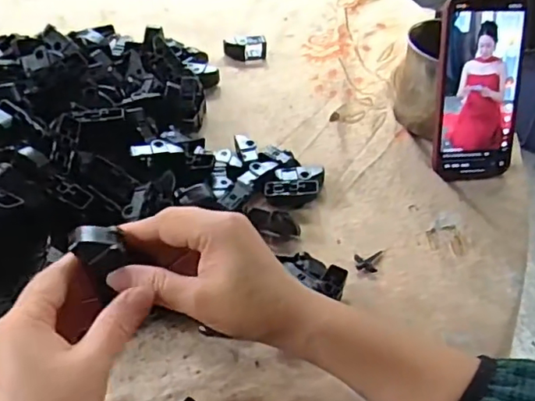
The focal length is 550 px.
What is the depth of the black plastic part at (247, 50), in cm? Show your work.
Edges: (223, 50), (267, 47)
Real size ≈ 5.2 cm
Size in the image = √((267 - 223)² + (50 - 47)²) = 44 px
Distance = focal length · real size / size in the image = 550 · 5.2 / 44 = 65.0 cm
